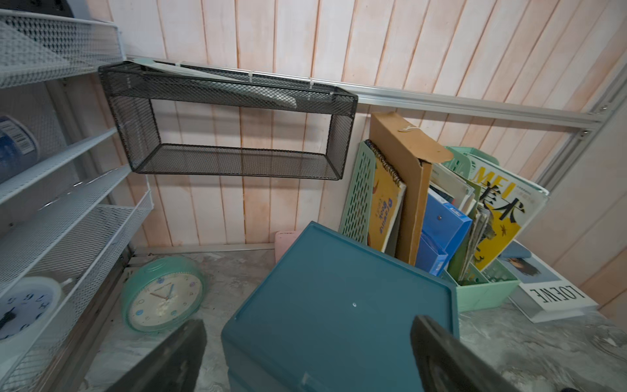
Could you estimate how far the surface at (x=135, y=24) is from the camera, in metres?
0.355 m

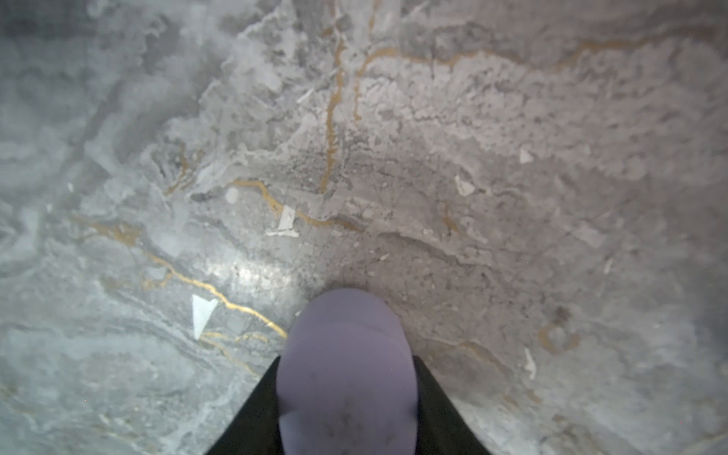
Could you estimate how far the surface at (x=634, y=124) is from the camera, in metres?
0.075 m

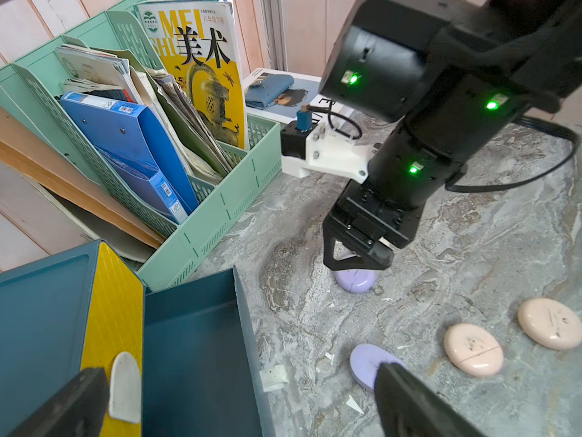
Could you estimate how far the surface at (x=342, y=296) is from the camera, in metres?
0.390 m

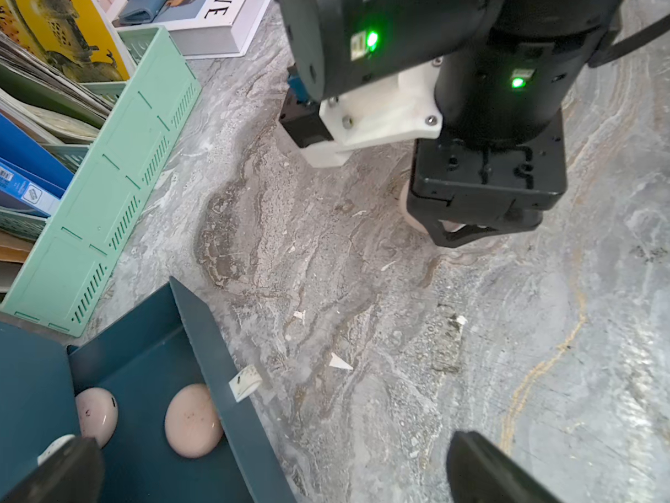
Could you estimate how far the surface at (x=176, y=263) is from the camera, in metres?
0.355 m

